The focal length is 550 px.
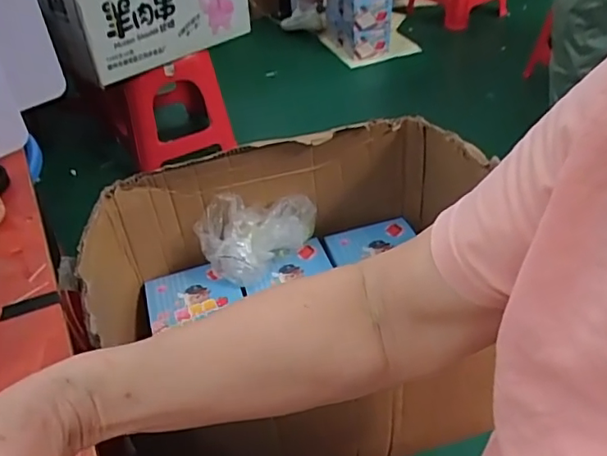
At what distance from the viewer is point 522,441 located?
0.907 ft

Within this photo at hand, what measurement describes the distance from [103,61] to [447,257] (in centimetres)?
139.0

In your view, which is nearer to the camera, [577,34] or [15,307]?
[15,307]

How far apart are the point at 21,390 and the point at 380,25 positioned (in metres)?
2.459

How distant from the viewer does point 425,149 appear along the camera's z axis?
853 millimetres

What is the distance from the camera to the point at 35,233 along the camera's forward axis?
59.8cm

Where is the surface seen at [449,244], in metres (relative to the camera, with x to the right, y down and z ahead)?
(0.080, 0.009, 0.302)

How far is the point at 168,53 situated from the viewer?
156.9 centimetres

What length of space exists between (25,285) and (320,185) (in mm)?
495

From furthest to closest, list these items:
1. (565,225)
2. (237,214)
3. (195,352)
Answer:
1. (237,214)
2. (195,352)
3. (565,225)

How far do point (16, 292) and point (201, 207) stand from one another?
1.226 ft

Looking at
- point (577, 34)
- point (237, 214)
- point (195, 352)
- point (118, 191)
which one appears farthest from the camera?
point (577, 34)

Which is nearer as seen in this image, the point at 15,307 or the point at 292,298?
the point at 292,298

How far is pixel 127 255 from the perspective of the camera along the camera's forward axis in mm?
832

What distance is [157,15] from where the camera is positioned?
148.5cm

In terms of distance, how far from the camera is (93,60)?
4.907 feet

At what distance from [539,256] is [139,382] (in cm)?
21.2

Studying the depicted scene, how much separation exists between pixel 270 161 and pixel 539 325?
2.046 ft

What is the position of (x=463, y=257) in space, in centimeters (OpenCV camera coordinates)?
(8.4, 1.6, 28.9)

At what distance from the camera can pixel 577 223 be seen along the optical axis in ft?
0.769

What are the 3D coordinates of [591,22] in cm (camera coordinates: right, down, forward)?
(74.6, -53.2, 142.8)

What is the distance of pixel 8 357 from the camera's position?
0.480m

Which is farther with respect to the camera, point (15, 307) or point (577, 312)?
point (15, 307)
